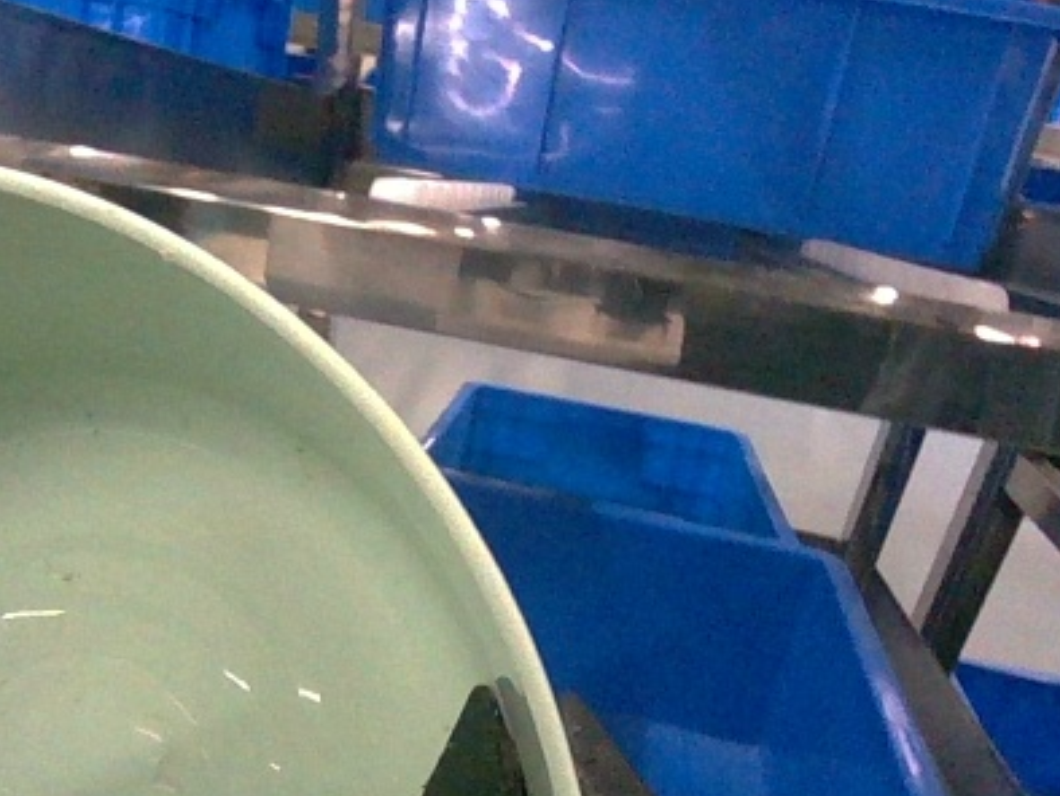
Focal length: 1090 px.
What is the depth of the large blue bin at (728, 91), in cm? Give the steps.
Physical size ~ 45.2 cm
Endpoints: (383, 34), (1031, 142)
Size in pixels = sqrt((1031 - 383)**2 + (142 - 34)**2) = 657 px
Distance = focal length * physical size / size in pixels = 1090 * 45.2 / 657 = 75.0 cm
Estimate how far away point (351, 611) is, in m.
0.109
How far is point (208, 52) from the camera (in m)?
0.875
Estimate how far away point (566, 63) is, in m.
0.762
